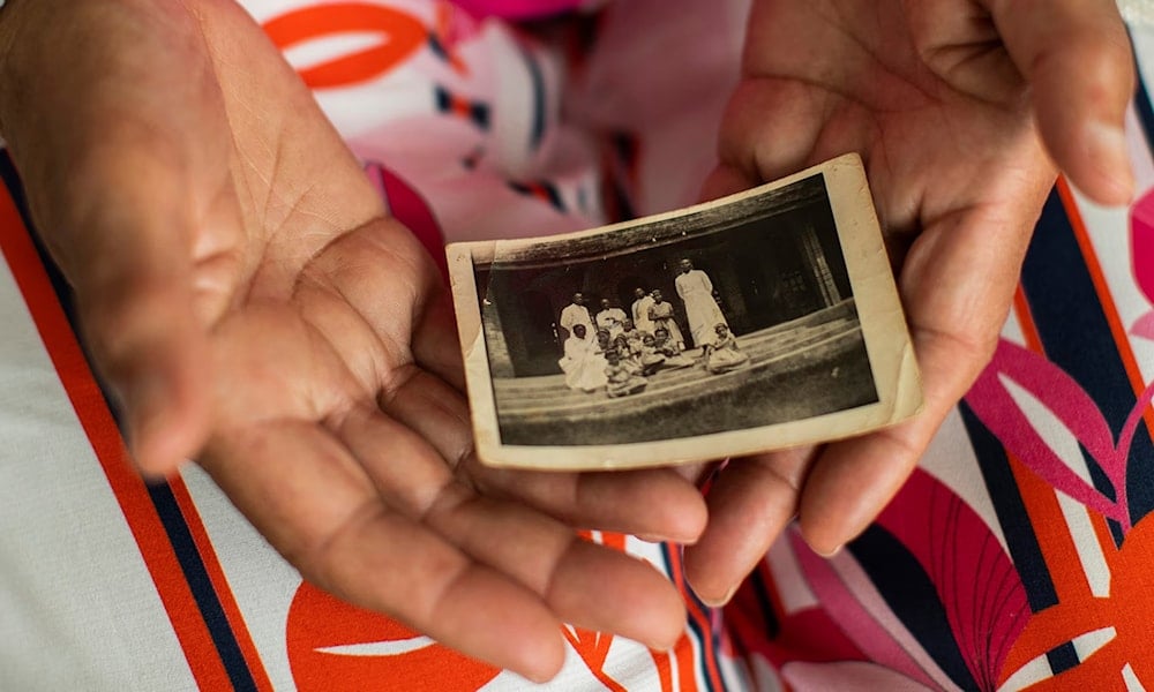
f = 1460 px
Give the depth of the small old photograph at (668, 333) relative to the camera. A rough figure will do. Reply in plain English. -> Roughly 28 centimetres.
Please determine whether the spot at (752, 144) is closer to the camera than the spot at (877, 438). (yes/no) -> no
Tell me the distance between the camera and the spot at (28, 408). A rough figure will do. Reply in plain English. -> The camera is 29 centimetres from the spot at (28, 408).
Please report the distance between the lens and the spot at (1044, 291). A rough figure will do. Reply in plain English. -> I'd say 31 centimetres.
